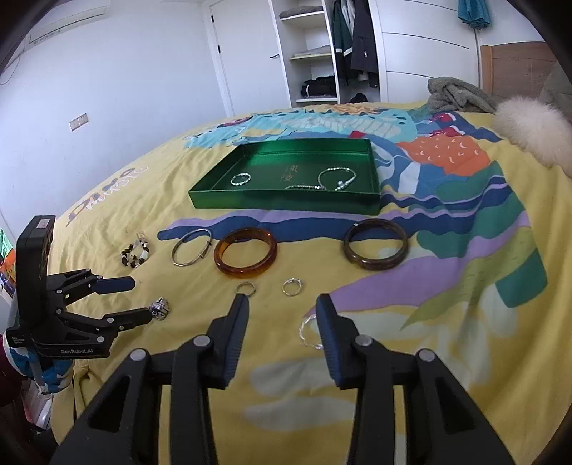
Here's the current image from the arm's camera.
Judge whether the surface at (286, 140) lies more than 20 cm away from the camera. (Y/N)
Y.
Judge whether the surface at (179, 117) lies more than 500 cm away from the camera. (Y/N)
N.
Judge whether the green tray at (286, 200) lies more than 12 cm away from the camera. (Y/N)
Y.
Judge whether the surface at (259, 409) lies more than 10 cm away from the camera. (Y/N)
Y.
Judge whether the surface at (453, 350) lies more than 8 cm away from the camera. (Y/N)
Y.
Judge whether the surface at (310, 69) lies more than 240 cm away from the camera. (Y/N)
N.
